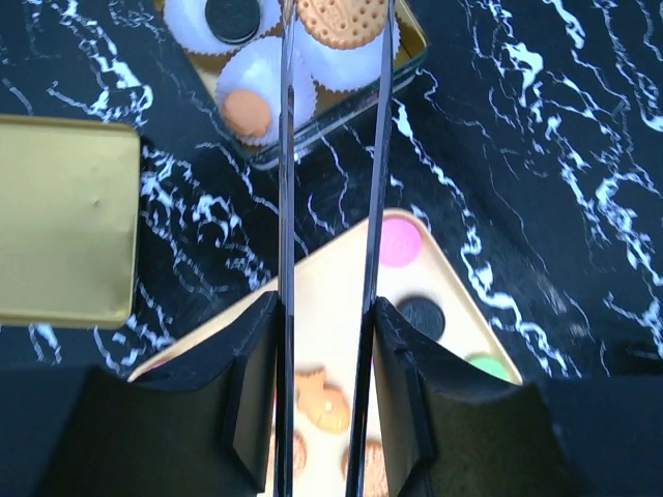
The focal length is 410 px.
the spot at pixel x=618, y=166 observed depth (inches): 14
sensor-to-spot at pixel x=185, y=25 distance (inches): 13
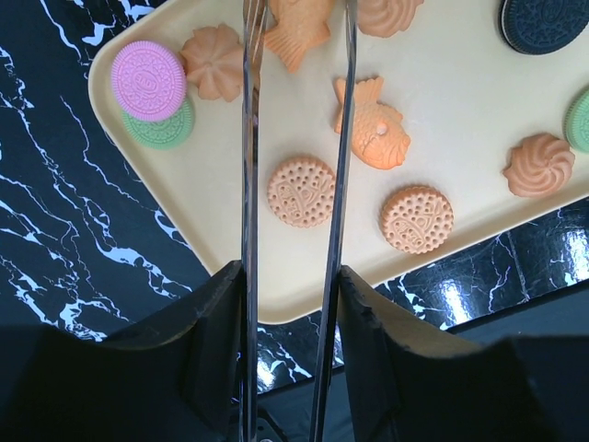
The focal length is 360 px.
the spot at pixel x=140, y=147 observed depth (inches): 9
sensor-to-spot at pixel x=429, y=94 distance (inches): 9
